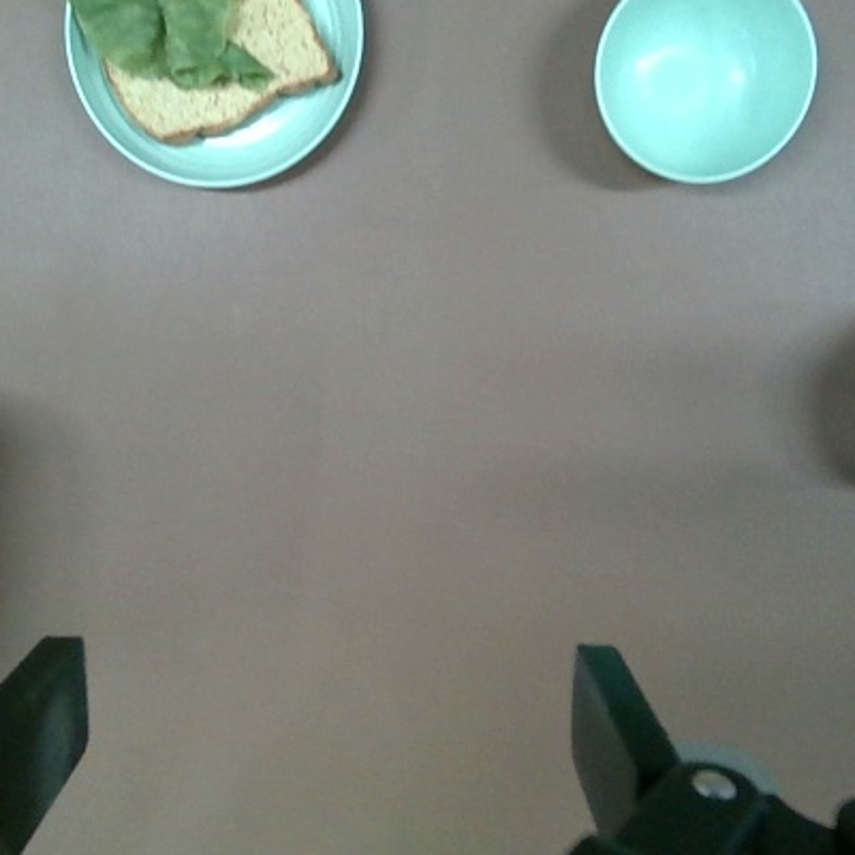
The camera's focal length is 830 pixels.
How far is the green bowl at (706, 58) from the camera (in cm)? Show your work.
Actual span ≈ 13.3 cm
Edges: (595, 68), (815, 68)
Span in pixels = 815 − 595 = 220 px
Distance = focal length × actual span ÷ span in pixels = 830 × 13.3 ÷ 220 = 50.2 cm
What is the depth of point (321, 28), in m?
0.56
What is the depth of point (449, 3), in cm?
55.7
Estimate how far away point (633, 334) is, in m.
0.58
